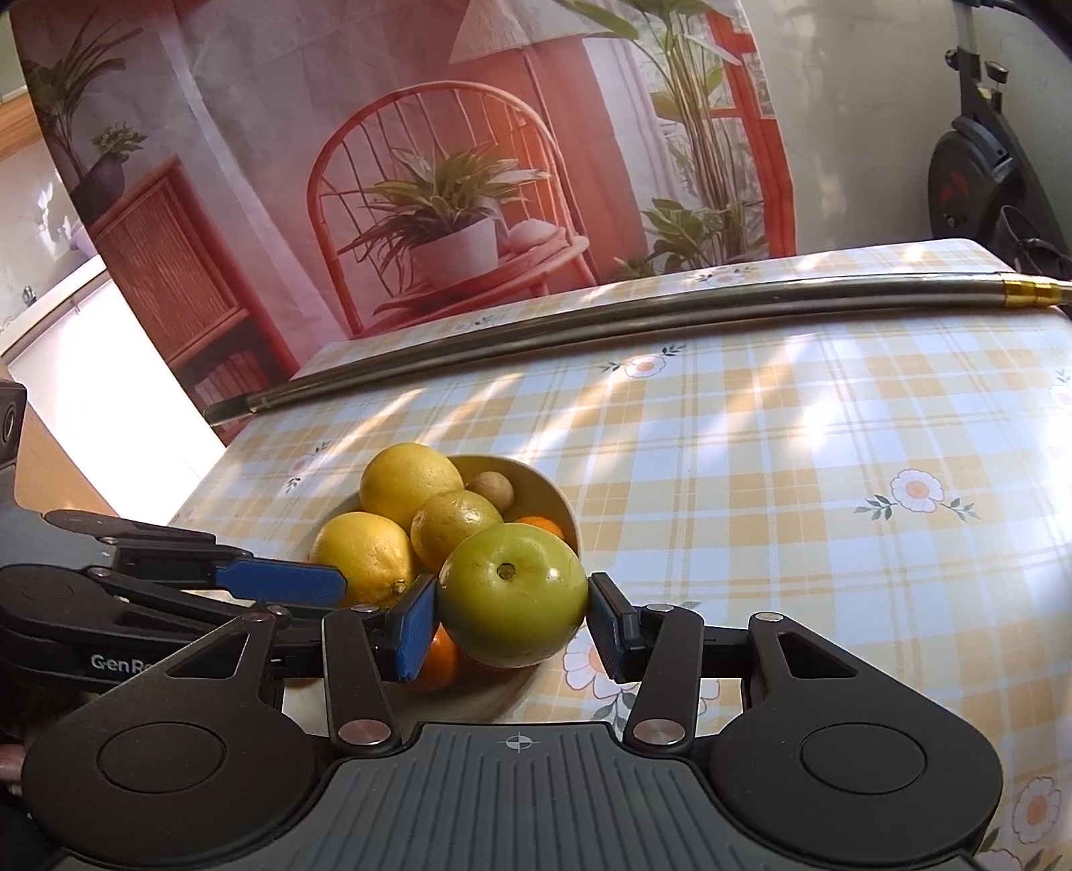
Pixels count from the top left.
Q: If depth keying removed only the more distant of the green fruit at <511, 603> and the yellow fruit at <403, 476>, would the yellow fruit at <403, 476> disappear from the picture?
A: yes
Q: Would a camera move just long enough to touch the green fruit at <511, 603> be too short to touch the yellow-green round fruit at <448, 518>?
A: yes
